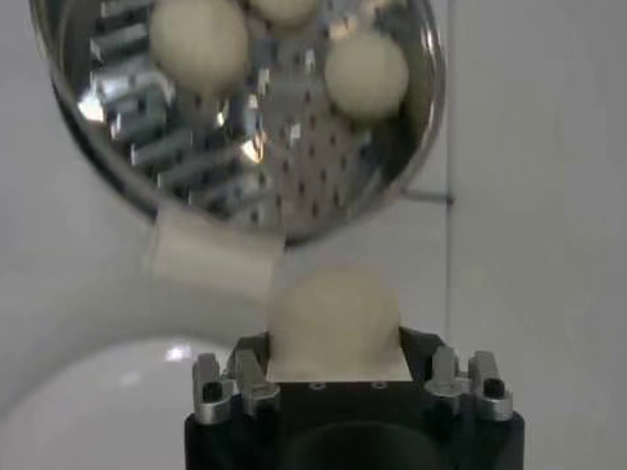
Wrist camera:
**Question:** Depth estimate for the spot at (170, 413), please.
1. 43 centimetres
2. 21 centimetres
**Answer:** 1

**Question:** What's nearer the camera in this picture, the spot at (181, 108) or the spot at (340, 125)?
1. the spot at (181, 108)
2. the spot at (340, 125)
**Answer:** 1

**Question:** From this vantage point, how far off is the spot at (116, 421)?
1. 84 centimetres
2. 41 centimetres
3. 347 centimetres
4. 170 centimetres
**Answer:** 2

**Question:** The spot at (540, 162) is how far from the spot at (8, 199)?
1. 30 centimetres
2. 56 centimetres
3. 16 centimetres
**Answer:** 2

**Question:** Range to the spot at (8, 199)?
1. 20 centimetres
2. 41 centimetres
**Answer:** 2

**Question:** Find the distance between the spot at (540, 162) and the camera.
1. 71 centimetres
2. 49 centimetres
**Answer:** 2

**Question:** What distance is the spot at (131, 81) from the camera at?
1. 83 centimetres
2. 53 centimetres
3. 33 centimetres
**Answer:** 3

